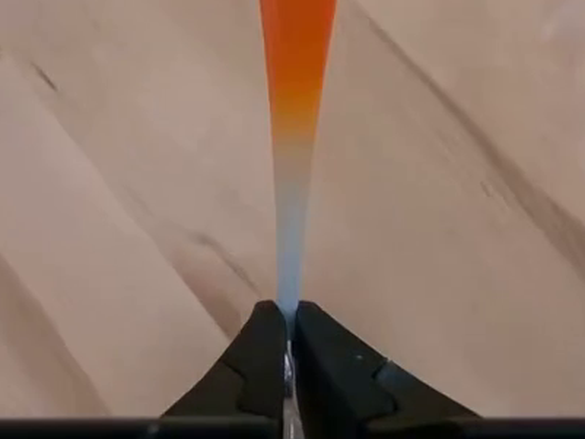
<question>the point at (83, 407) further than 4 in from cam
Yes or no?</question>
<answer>Yes.</answer>
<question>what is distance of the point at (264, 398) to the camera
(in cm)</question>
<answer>6.1</answer>
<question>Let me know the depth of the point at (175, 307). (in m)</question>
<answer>0.136</answer>
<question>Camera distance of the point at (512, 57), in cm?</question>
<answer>13.8</answer>
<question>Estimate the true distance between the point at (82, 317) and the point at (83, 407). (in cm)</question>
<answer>2.7</answer>
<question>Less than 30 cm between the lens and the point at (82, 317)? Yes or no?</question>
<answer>Yes.</answer>
